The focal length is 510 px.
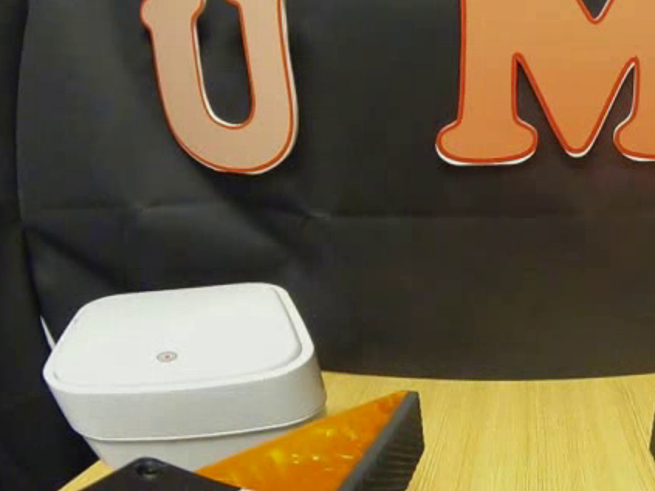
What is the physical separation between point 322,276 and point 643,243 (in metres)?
0.422

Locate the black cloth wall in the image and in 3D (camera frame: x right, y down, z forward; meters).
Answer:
[629,250], at (0.360, 0.016, 0.520)

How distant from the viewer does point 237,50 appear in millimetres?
597

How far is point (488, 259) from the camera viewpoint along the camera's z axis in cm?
58.9

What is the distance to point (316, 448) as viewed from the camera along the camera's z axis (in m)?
0.124

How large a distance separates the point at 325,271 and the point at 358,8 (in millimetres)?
382

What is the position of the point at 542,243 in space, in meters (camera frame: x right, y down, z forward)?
(0.256, 0.002, 0.556)

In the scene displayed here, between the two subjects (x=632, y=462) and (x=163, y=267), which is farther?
(x=163, y=267)

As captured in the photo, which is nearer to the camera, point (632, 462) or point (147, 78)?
point (632, 462)

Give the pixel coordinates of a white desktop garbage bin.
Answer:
(183,370)

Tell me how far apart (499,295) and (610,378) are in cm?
23.1

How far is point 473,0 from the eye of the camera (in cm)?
46.2

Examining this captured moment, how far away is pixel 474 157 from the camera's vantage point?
1.753 ft

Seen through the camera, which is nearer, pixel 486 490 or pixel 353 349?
pixel 486 490

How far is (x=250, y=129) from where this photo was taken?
624 millimetres

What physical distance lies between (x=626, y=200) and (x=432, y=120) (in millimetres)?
255

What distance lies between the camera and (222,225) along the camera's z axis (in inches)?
27.73

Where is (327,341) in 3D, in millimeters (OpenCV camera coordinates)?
(-8, 160, 732)

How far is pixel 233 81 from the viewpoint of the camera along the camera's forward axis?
0.617 metres
